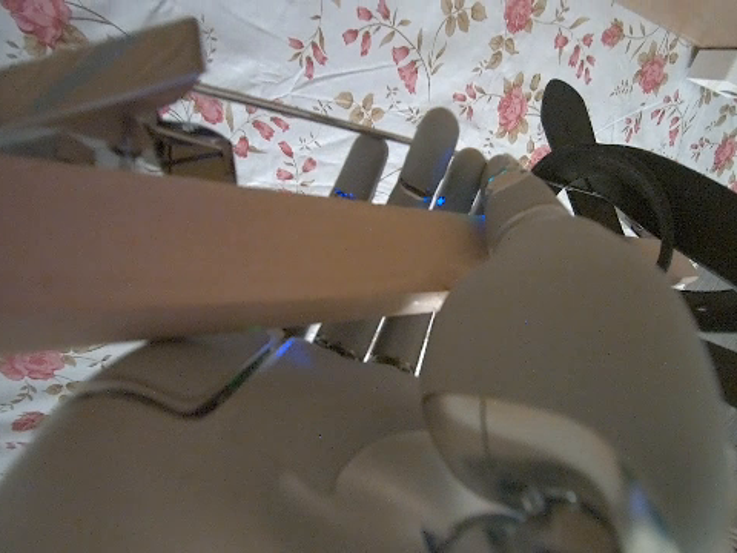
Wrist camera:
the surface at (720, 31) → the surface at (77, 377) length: 1134mm
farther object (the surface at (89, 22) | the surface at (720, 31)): the surface at (720, 31)
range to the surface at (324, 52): 459mm
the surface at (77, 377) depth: 599mm
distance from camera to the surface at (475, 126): 541mm
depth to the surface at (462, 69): 499mm
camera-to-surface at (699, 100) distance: 628mm
